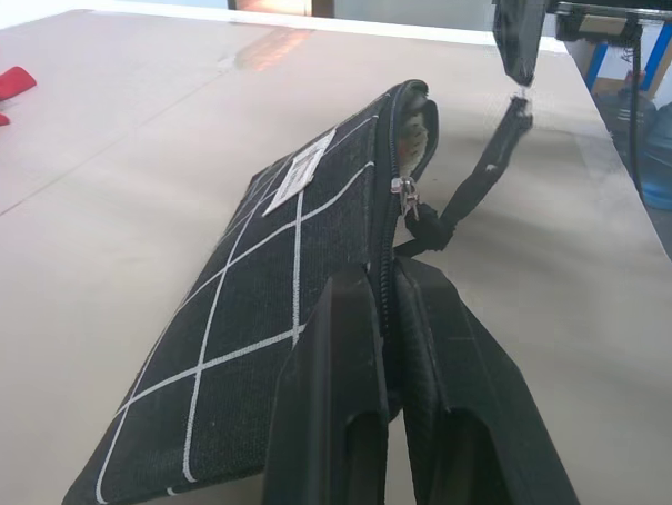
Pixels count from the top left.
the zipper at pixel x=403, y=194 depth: 5.0 inches.
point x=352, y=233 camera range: 4.7 inches.
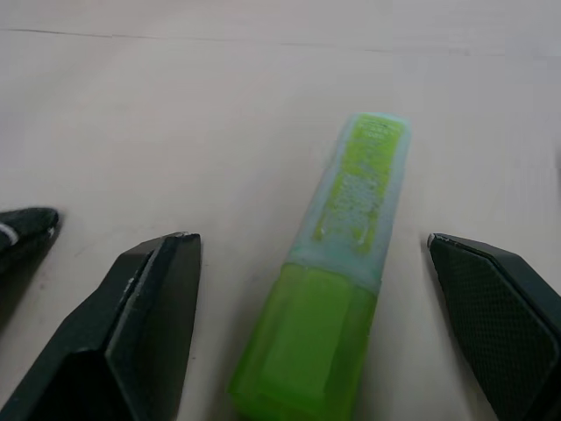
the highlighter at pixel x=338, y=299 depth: 3.1 inches.
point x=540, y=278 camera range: 2.6 inches.
